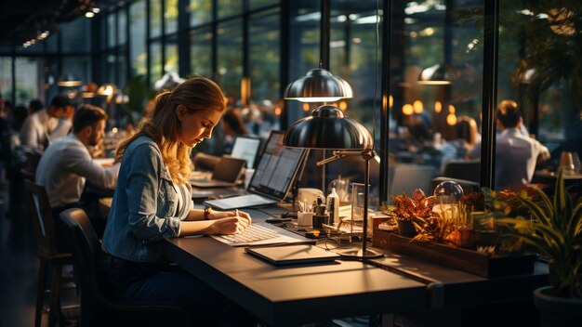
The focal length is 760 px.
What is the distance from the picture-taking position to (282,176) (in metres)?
4.16

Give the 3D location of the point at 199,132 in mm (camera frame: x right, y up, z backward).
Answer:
(-386, 131, -3209)

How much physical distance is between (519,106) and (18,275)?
165 inches

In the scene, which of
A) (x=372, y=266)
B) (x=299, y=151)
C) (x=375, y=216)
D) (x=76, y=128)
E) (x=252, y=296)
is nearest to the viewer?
(x=252, y=296)

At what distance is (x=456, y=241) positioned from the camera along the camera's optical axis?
102 inches

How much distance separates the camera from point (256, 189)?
4.49 metres

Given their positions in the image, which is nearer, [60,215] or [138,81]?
[60,215]

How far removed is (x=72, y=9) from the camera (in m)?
11.9

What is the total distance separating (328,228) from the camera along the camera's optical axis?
3270 millimetres

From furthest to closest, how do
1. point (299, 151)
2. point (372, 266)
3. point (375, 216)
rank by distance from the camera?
point (299, 151)
point (375, 216)
point (372, 266)

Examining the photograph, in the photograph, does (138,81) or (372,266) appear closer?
(372,266)

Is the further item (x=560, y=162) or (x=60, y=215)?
(x=560, y=162)

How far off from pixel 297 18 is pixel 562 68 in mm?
6047

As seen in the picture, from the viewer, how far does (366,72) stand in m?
12.0

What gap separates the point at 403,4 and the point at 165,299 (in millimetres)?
8294

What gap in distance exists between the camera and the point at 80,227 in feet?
9.75

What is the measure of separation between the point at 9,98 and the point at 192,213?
676 inches

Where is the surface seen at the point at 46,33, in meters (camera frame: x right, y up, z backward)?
(-4.58, 2.42, -14.22)

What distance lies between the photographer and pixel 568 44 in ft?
11.1

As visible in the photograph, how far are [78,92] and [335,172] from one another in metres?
8.06

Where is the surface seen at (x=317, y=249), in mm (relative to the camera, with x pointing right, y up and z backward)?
(99, -320, -2832)

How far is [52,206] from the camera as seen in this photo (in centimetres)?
517

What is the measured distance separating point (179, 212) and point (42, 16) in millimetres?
10422
